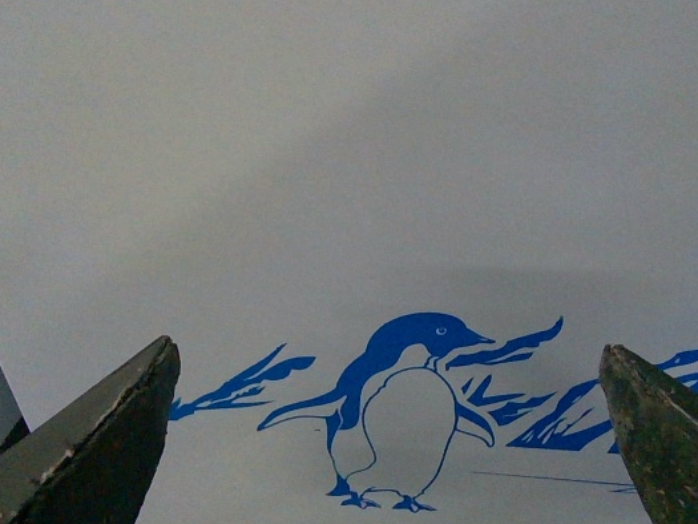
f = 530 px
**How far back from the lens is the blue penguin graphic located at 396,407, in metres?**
Approx. 0.238 m

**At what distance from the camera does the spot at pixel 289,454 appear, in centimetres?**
Approx. 25.9 cm

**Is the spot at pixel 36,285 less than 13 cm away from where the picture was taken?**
No

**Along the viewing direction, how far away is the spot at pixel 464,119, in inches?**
Approx. 6.8 in

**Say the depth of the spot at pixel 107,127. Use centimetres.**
Approx. 18.5 cm

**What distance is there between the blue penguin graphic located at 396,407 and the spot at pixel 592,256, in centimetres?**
Approx. 10.5 cm

